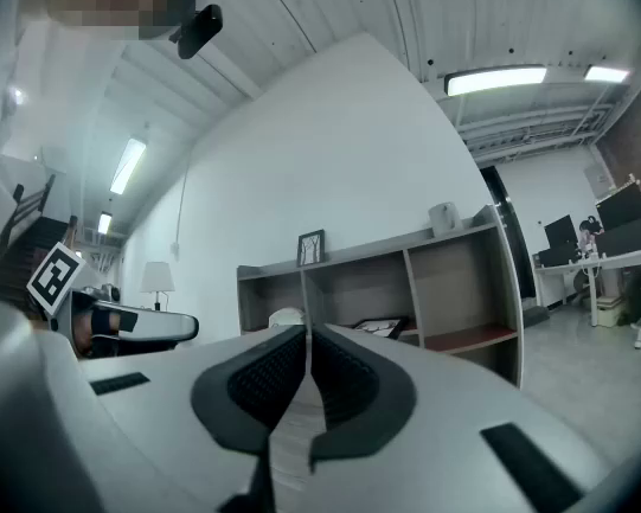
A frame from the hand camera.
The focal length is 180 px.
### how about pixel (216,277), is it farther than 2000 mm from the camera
no

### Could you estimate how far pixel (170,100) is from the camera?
959 mm

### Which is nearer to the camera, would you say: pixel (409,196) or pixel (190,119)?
pixel (409,196)

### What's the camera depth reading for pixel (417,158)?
561 mm

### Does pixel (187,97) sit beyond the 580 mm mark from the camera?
yes

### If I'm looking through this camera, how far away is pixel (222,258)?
984 mm

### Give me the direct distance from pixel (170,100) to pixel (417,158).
2076 mm

